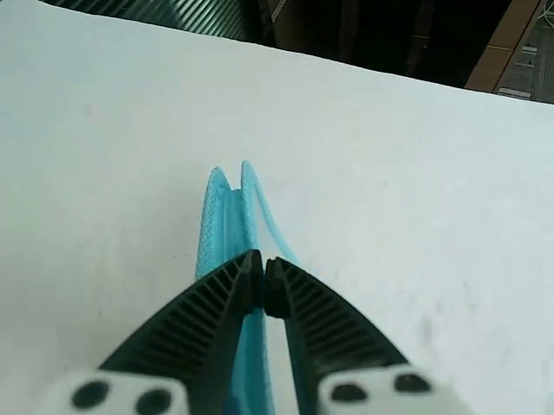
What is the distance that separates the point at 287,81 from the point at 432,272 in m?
0.201

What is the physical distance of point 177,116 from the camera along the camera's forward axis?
0.353 meters

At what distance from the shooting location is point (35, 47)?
39.4cm

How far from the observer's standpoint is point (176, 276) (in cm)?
30.6

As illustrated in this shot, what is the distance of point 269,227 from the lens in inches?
12.30

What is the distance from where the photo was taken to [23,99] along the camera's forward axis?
1.228 ft

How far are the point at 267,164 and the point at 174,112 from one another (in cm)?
10.0

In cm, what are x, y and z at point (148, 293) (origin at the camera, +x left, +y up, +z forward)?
(9.5, -7.1, 30.4)

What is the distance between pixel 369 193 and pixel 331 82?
0.108 metres

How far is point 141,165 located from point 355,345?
0.952ft

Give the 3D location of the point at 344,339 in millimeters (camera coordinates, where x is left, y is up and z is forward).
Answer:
(-17, -32, 93)

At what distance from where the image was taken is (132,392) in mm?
73

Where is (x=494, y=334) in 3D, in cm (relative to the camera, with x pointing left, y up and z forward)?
(-15.5, -9.3, 27.5)

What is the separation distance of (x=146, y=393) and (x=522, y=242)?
0.303 metres

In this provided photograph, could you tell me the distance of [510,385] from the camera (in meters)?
0.264

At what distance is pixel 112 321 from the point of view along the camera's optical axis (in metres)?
0.300

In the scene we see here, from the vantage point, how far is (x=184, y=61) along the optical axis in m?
0.371

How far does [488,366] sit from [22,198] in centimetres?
38.8
